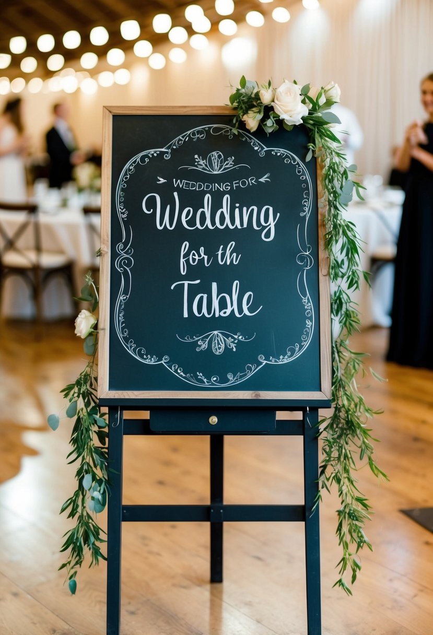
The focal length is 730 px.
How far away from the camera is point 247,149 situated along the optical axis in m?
1.70

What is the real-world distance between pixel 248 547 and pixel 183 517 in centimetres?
64

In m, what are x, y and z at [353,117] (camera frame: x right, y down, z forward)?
(1.51, -2.20, 8.02)

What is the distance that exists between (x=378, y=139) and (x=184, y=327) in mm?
7579

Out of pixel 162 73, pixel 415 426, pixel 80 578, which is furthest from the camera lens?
pixel 162 73

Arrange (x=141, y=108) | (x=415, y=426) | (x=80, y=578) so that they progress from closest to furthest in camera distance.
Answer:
1. (x=141, y=108)
2. (x=80, y=578)
3. (x=415, y=426)

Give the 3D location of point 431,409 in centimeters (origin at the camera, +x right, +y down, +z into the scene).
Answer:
(108, 46, 368)

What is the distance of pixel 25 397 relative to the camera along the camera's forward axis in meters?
3.91

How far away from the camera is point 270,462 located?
3.02 metres

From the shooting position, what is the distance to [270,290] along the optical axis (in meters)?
1.71

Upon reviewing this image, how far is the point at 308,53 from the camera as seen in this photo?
26.7 ft

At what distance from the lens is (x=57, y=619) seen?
6.46ft

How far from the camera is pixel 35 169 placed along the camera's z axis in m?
10.3

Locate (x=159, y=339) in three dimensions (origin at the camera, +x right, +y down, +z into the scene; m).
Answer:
(-0.13, 0.05, 1.70)

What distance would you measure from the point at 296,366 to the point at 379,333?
3.65 meters

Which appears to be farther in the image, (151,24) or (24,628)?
(151,24)

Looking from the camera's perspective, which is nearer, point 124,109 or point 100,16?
point 124,109

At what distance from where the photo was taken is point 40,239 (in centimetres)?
543

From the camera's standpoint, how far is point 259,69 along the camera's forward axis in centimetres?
812

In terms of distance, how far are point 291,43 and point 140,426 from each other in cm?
714

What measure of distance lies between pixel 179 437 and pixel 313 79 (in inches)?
238

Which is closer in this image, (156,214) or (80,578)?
(156,214)

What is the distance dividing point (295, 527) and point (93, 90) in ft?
35.5
